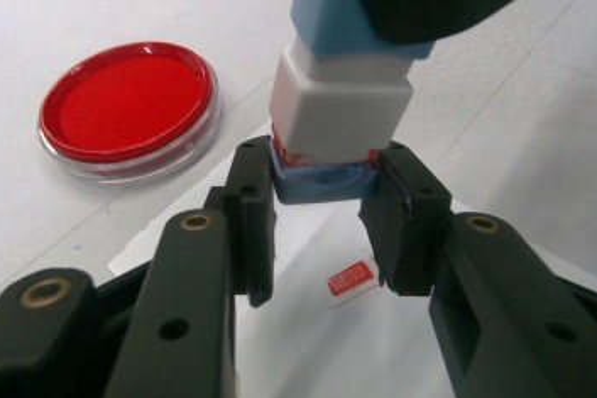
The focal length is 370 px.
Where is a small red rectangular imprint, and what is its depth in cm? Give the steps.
Position in the image: (356, 275)
Endpoints: (331, 287), (367, 269)
Apparent span = sqrt((367 - 331)**2 + (287 - 269)**2) = 40 px
True span ~ 1.4 cm
Depth = focal length * true span / apparent span = 370 * 1.4 / 40 = 12.9 cm
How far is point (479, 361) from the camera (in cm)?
6.2
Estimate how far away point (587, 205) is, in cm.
13.6
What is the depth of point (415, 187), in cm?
8.0
